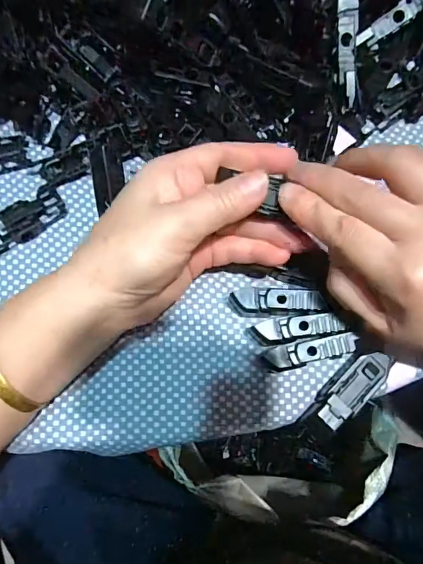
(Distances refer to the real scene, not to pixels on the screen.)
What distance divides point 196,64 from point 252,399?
214mm

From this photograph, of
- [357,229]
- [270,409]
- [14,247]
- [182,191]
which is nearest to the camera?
[357,229]

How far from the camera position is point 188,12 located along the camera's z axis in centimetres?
27.1

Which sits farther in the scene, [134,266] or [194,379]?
[194,379]

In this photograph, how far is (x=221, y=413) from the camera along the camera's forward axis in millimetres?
238

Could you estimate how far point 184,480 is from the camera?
45.2 centimetres

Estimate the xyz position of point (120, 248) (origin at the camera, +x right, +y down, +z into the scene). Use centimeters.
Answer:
(-4.1, -1.5, 19.5)

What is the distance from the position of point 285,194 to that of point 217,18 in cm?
13.9

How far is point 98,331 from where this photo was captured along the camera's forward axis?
0.208 metres

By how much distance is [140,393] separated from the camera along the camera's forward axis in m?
0.246

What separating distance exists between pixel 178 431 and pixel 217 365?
0.045 meters

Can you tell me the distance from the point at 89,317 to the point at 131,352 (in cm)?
6.2

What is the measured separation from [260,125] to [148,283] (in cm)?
14.0

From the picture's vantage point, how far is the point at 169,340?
253 millimetres

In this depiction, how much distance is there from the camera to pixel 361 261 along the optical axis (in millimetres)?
181

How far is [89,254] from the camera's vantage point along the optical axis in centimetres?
19.8

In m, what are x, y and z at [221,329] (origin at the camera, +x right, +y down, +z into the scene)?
(0.007, 0.030, 0.253)

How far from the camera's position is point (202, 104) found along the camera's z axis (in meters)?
0.277

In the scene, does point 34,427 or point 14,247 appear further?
point 14,247

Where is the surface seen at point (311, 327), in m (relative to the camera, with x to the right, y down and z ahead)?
(0.057, 0.027, 0.229)

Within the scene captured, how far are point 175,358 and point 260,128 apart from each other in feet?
0.515

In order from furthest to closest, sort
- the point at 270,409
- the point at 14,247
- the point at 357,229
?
1. the point at 14,247
2. the point at 270,409
3. the point at 357,229

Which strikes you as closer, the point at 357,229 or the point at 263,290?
the point at 357,229
